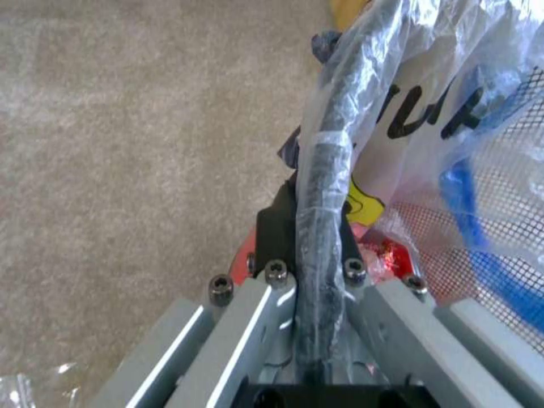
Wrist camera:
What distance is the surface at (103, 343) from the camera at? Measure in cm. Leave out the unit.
36.3
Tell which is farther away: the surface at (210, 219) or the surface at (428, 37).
surface at (210, 219)
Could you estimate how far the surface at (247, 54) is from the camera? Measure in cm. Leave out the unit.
60.7
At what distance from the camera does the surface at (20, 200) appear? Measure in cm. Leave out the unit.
39.3
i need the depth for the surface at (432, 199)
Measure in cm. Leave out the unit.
21.2
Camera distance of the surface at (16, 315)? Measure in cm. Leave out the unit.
34.9
